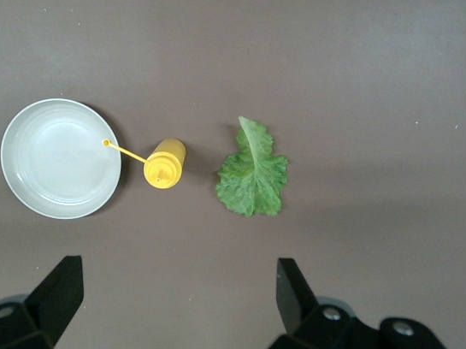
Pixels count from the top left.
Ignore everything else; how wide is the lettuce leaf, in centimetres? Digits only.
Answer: 10.6
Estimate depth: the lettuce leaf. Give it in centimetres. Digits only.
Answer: 53.0
